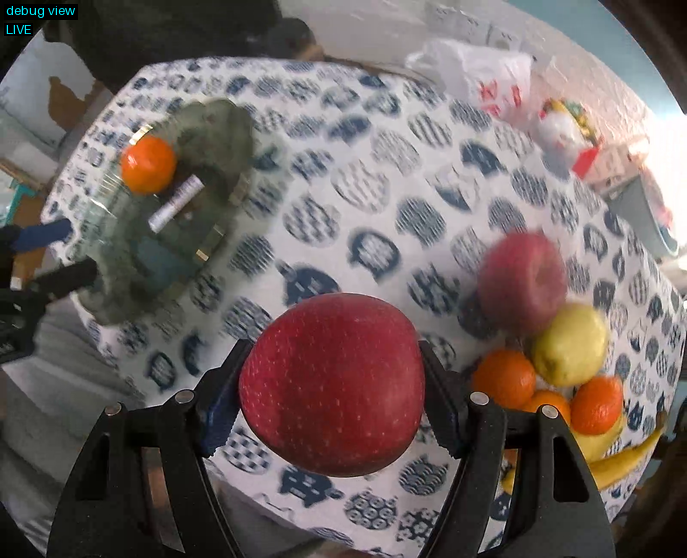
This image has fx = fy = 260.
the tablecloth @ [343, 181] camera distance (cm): 18.9
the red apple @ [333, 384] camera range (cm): 7.2
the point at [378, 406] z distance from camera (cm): 7.1
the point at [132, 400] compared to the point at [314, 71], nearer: point at [132, 400]
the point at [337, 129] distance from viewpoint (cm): 20.8
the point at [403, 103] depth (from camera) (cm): 20.2
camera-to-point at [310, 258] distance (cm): 18.1
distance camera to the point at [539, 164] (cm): 17.7
